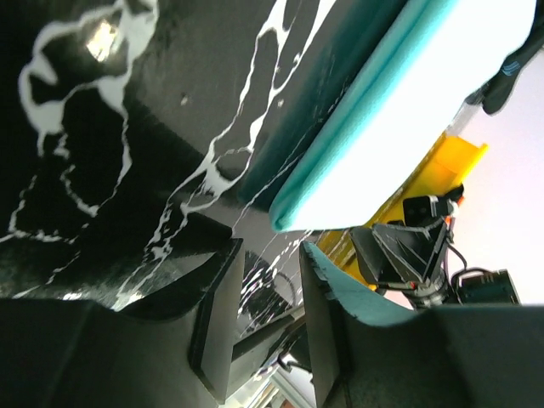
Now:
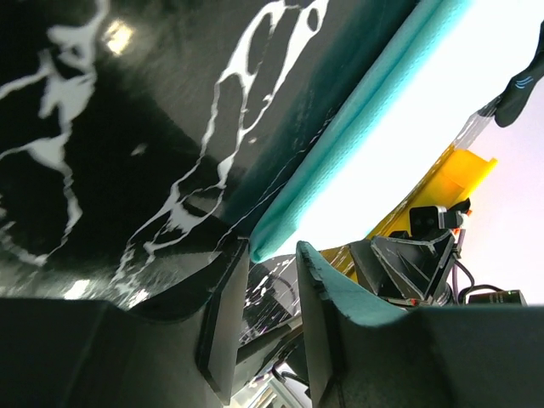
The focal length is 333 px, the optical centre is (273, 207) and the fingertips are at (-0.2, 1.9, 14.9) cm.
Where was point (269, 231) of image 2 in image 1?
[289, 201]
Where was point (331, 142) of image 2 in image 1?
[348, 111]
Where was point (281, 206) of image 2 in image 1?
[300, 177]
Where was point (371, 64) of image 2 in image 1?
[385, 31]
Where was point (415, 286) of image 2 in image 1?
[414, 269]
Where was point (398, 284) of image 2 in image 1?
[397, 268]
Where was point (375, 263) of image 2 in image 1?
[376, 249]
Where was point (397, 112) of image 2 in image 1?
[409, 80]
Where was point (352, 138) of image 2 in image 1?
[366, 108]
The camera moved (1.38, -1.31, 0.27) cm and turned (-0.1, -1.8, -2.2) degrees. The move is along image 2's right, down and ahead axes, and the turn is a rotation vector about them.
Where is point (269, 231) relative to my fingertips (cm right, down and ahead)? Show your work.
In image 1: (289, 201)
Lens distortion: small
With the camera's turn undone = (289, 201) rotated by (0.1, 1.8, 2.2) degrees = (300, 201)
Parallax in x = 300 - 269 = 31 px
Pixels from centre = 300 - 273 = 27 px
Depth = (focal length × move right - pixels from centre × move ahead) / parallax = (333 × 1.38 - 27 × 0.27) / 31 = (459.54 - 7.29) / 31 = 452.25 / 31 = 14.6 cm
Right of the camera = (x - centre x) × depth / focal length = (269 - 273) × 14.6 / 333 = -0.2 cm
Down from the camera = (y - centre y) × depth / focal length = (231 - 207) × 14.6 / 333 = 1.1 cm
Offset = (right, down, depth) - fingertips = (-0.2, 1.1, 14.6) - (-0.2, 1.9, 14.9) = (0.0, -0.8, -0.3) cm
Between the fingers? yes
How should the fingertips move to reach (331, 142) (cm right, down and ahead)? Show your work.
In image 1: (348, 111)
Lens distortion: small
With the camera's turn undone = (348, 111) rotated by (0.1, 1.8, 2.2) degrees = (363, 113)
Parallax in x = 363 - 331 = 32 px
Pixels from centre = 363 - 273 = 90 px
Depth = (focal length × move right - pixels from centre × move ahead) / parallax = (333 × 1.38 - 90 × 0.27) / 32 = (459.54 - 24.3) / 32 = 435.24 / 32 = 13.6 cm
Right of the camera = (x - centre x) × depth / focal length = (331 - 273) × 13.6 / 333 = 2.4 cm
Down from the camera = (y - centre y) × depth / focal length = (142 - 207) × 13.6 / 333 = -2.7 cm
Offset = (right, down, depth) - fingertips = (2.4, -2.7, 13.6) - (-0.2, 1.9, 14.9) = (2.6, -4.6, -1.3) cm
Between the fingers? no
